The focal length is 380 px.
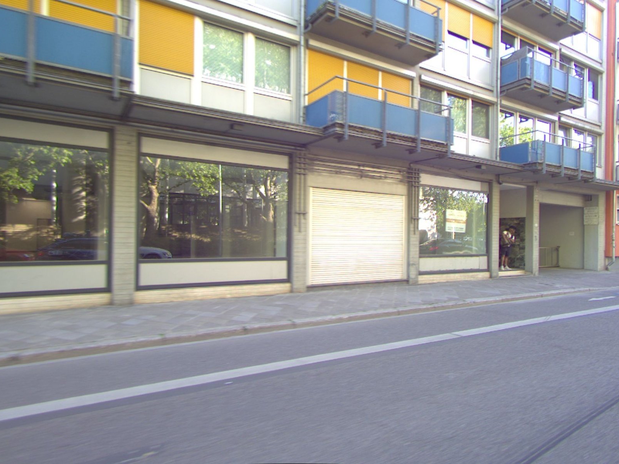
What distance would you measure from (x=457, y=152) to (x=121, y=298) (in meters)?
9.64

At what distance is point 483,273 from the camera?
13.6m

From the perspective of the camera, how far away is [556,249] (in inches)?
760

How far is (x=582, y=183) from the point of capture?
16417 mm

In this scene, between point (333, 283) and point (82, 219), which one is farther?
point (82, 219)

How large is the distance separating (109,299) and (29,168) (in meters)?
7.59

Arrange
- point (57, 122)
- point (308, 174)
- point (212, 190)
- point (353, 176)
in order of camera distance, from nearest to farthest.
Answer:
point (57, 122) → point (308, 174) → point (353, 176) → point (212, 190)

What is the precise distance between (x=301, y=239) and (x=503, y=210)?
1043 centimetres

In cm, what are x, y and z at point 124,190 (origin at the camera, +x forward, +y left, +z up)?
(741, 365, 79)

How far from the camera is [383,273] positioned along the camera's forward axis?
11161 millimetres

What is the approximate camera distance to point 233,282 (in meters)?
8.80

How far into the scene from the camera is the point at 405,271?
11.6 m

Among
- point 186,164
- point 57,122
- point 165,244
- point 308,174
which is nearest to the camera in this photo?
point 57,122

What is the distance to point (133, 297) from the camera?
24.9 feet

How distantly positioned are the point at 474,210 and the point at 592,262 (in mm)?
8172

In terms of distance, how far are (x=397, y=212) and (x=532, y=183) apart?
7193 millimetres

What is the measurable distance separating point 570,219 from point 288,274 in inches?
639

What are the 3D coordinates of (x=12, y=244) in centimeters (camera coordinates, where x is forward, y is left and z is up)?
(2213, 1770, -73)

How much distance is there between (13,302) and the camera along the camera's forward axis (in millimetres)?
6559

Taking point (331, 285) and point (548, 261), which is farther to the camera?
point (548, 261)

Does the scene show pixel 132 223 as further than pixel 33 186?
No

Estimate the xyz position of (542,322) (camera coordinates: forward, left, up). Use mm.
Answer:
(7135, -4295, -1602)

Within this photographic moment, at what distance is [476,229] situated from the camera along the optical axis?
555 inches
